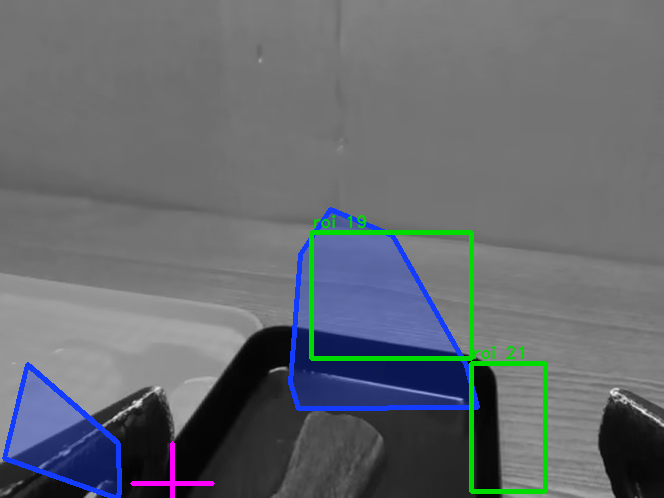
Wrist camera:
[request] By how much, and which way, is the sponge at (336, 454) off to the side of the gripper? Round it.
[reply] 1 inch to the left.
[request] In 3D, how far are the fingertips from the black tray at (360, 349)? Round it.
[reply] 10 inches.
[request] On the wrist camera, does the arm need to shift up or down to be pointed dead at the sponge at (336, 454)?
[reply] Down.
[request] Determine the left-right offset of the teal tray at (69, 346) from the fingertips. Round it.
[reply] 11 inches to the left.
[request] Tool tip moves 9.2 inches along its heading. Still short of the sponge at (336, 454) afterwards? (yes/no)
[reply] No.
